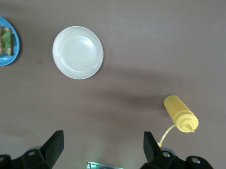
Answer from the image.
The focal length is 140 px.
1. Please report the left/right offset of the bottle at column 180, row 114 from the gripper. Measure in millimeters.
Right 211 mm
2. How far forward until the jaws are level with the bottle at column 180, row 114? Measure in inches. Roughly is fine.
9 in
